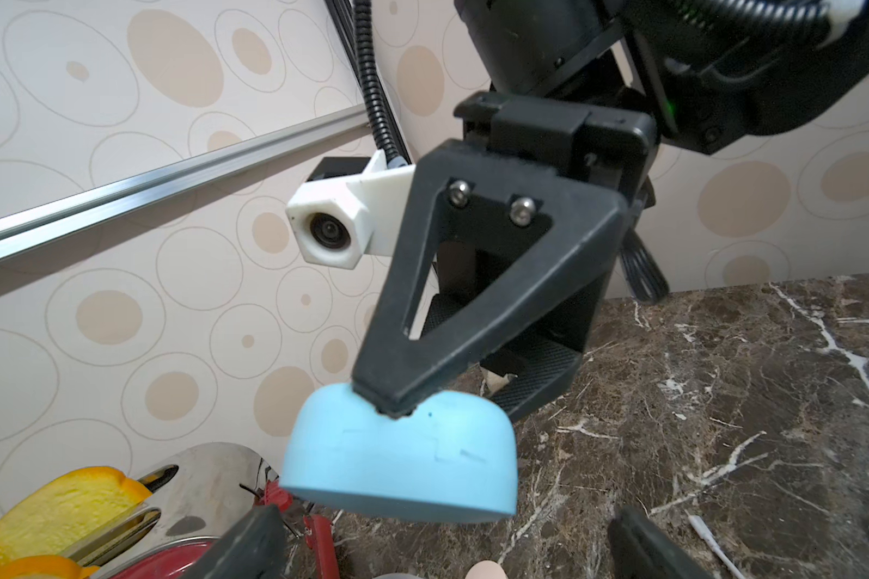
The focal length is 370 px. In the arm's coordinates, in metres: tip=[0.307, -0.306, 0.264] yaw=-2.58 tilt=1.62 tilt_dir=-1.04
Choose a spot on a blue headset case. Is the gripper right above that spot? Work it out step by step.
Blue headset case: pixel (400, 467)
Where the gripper would land: (444, 523)
Error right in the image ≈ 0.001 m
Error up in the image ≈ -0.006 m, ignoring height (the point only appears above the landing spot because of the viewpoint)
Image right, in the arm's axes = (cos(yaw), sin(yaw)) = (cos(-2.58), sin(-2.58)) = (-0.846, -0.533)
Image up, in the arm's axes = (-sin(yaw), cos(yaw)) = (0.533, -0.846)
Move = error right · image right + error up · image up = 0.001 · (-0.846, -0.533) + (-0.006) · (0.533, -0.846) = (-0.004, 0.005) m
Goal = tip + move = (0.307, -0.306) + (-0.004, 0.005) = (0.303, -0.301) m
Distance to move = √((-0.004)² + 0.005²) = 0.006 m
Lined up (within 0.02 m)? 0.006 < 0.02, so yes
